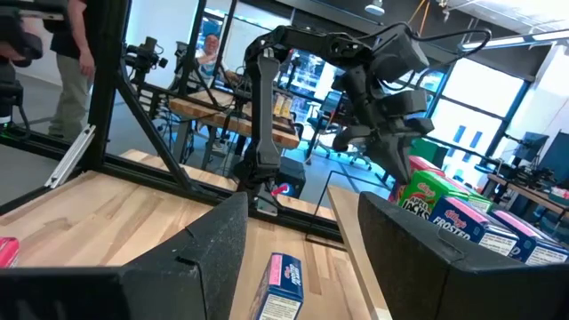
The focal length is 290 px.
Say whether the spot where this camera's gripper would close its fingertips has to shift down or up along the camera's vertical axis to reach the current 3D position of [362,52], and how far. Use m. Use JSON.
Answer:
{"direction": "up", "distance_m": 0.188}

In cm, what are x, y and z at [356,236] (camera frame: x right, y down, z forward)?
(11.5, 12.2, 44.6)

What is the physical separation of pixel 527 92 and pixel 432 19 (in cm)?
181.7

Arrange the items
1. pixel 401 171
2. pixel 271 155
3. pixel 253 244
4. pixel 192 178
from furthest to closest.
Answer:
pixel 192 178 → pixel 271 155 → pixel 253 244 → pixel 401 171

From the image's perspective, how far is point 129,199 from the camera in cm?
60.3

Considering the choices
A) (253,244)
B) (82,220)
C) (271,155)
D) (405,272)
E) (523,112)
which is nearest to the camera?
(405,272)

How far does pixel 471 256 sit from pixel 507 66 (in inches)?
217.22

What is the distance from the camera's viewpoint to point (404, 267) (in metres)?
0.08

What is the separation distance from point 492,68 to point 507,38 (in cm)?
41.0

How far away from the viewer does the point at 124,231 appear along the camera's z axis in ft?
1.66

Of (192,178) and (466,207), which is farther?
(192,178)

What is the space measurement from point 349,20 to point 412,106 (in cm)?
409.8

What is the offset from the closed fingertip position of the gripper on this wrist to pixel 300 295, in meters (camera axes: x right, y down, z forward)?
(0.009, 0.136, 0.212)

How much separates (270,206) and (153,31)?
3520mm

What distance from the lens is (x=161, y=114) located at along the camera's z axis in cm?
189.7

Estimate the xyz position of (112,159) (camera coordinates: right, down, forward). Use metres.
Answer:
(-0.411, 0.006, 0.691)

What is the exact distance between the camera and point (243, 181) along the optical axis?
68.1 centimetres

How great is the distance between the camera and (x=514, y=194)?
11.265 feet

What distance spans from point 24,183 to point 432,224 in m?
0.70

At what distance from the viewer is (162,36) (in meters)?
3.46

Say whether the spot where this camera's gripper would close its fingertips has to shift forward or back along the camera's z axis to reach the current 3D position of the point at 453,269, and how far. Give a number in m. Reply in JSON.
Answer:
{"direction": "back", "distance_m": 0.052}

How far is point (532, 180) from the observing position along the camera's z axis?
3.35 metres

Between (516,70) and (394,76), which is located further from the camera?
(516,70)

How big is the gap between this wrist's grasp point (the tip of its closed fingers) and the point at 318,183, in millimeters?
3249

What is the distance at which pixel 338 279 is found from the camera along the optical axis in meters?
0.57

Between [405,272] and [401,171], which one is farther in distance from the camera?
[401,171]

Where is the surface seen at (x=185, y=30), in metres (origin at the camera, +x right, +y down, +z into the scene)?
(-1.172, -1.520, 3.454)
